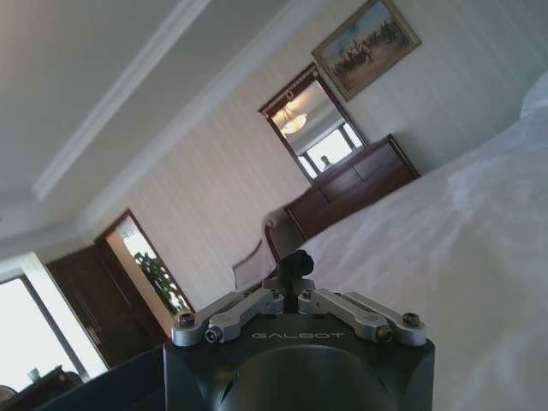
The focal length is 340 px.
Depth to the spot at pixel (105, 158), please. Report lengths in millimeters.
around 3779 mm
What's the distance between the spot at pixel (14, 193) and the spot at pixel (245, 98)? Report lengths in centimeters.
around 263.6 cm
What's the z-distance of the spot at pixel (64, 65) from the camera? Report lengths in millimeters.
around 2410 mm
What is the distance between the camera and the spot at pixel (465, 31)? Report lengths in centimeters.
around 280.8 cm
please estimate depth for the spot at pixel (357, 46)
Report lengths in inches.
around 123.4 in
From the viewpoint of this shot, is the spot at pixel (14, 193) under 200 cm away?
no
